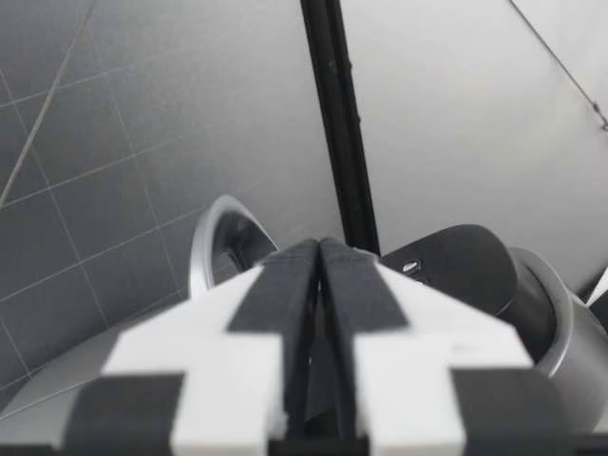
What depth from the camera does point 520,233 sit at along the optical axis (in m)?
0.627

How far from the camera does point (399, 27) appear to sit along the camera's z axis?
44.4 centimetres

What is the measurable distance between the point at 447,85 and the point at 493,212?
153 millimetres

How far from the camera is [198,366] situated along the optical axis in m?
0.062

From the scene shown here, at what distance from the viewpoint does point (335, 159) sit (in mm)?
450

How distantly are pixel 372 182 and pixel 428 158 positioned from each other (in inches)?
2.49

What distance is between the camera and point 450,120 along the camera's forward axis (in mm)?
507

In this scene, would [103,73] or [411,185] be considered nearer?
[103,73]

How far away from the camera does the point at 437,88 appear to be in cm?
48.7

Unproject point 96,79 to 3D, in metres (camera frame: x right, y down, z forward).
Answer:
(-0.125, -0.081, 0.335)

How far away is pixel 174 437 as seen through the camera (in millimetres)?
52

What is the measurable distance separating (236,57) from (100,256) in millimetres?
150

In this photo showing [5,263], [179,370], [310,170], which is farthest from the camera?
[310,170]

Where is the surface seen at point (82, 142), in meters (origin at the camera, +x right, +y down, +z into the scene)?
(-0.135, -0.046, 0.340)

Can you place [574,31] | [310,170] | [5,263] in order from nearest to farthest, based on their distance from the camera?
1. [5,263]
2. [310,170]
3. [574,31]

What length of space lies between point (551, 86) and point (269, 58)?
314 mm

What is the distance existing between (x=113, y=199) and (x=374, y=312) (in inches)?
12.35

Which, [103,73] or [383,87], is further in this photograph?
[383,87]

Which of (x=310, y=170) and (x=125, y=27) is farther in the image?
(x=310, y=170)

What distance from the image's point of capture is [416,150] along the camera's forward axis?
0.492m

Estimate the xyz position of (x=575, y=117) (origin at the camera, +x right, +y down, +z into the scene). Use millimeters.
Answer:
(259, -110, 623)

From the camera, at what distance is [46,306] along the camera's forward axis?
0.352 m

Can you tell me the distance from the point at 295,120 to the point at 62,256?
0.178 m
